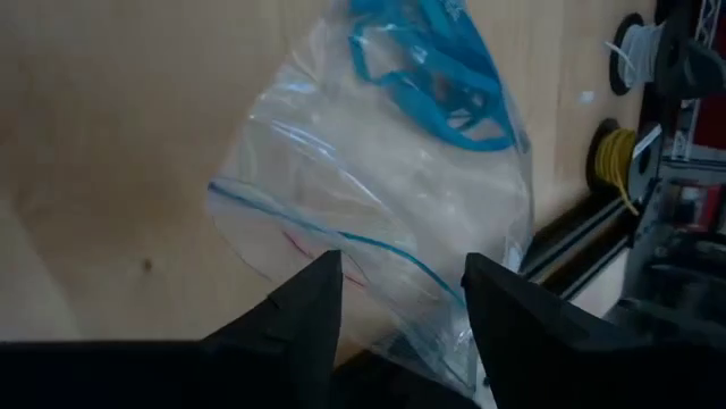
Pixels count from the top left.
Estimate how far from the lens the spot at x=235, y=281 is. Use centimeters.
The camera sees the spot at x=235, y=281 at a depth of 14.3 cm.
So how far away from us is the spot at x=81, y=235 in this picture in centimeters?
The estimated depth of the spot at x=81, y=235 from the camera is 11.0 cm.
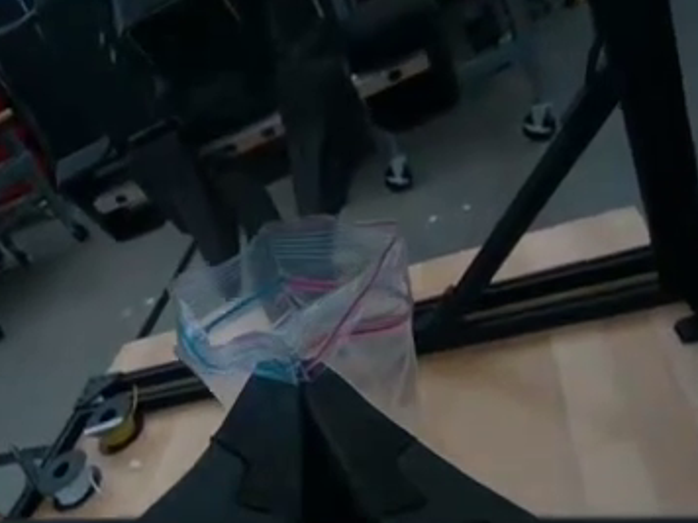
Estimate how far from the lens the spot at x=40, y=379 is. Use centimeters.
The camera sees the spot at x=40, y=379 at a depth of 272.7 cm.
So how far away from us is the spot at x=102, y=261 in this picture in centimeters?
The estimated depth of the spot at x=102, y=261 from the camera is 375.6 cm.
